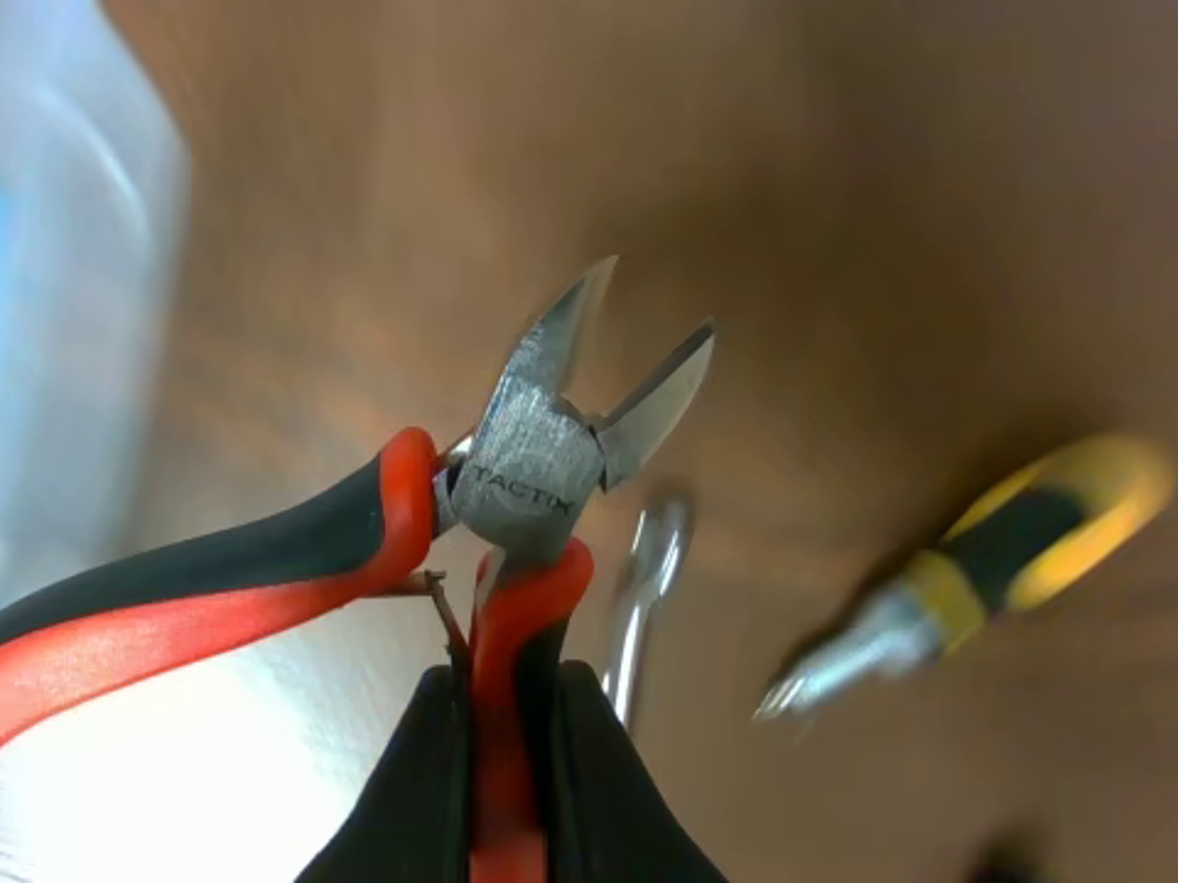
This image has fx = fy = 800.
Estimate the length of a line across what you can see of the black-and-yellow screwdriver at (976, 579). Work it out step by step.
True span: about 13.3 cm
Edge pixels: (816, 705), (1150, 443)
Span in pixels = sqrt((1150 - 816)^2 + (705 - 443)^2) = 424 px
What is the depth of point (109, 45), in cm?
22.9
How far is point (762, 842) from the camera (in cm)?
23.9
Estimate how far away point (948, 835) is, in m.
0.242
